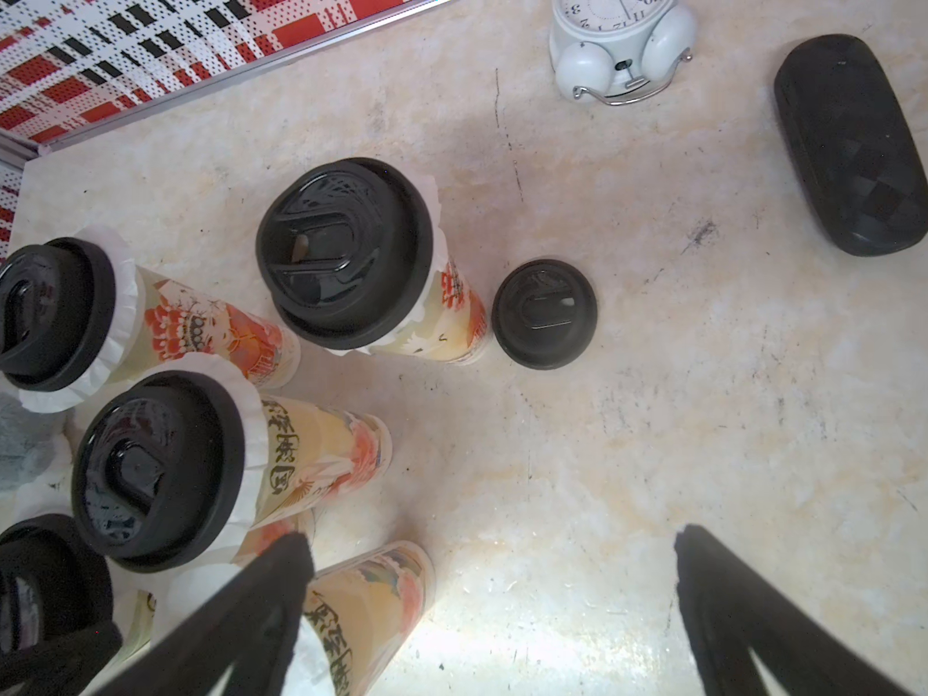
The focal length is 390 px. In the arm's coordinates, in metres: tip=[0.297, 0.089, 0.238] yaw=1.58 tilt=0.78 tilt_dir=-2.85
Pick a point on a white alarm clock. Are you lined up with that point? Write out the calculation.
White alarm clock: at (621, 42)
Going straight down, the gripper lands at: (568, 493)
Gap right in the picture ≈ 0.064 m
Gap up in the picture ≈ 0.330 m
Picture right, in the arm's axes = (cos(yaw), sin(yaw)) = (cos(1.58), sin(1.58)) = (-0.009, 1.000)
Picture up, in the arm's axes = (-sin(yaw), cos(yaw)) = (-1.000, -0.009)
Move = gap right · picture right + gap up · picture up = 0.064 · (-0.009, 1.000) + 0.330 · (-1.000, -0.009) = (-0.331, 0.061) m
New position = tip + move = (0.297, 0.089) + (-0.331, 0.061) = (-0.034, 0.150) m
Length of the move = √((-0.331)² + 0.061²) = 0.337 m
Lined up (within 0.02 m)? 0.337 ≥ 0.02, so no
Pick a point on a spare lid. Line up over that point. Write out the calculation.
Spare lid: at (543, 314)
Going straight down, the gripper lands at: (568, 493)
Gap right in the picture ≈ -0.013 m
Gap up in the picture ≈ 0.133 m
Picture right, in the arm's axes = (cos(yaw), sin(yaw)) = (cos(1.58), sin(1.58)) = (-0.009, 1.000)
Picture up, in the arm's axes = (-sin(yaw), cos(yaw)) = (-1.000, -0.009)
Move = gap right · picture right + gap up · picture up = -0.013 · (-0.009, 1.000) + 0.133 · (-1.000, -0.009) = (-0.133, -0.014) m
New position = tip + move = (0.297, 0.089) + (-0.133, -0.014) = (0.164, 0.075) m
Length of the move = √((-0.133)² + (-0.014)²) = 0.134 m
Already lined up (within 0.02 m)? 0.134 ≥ 0.02, so no
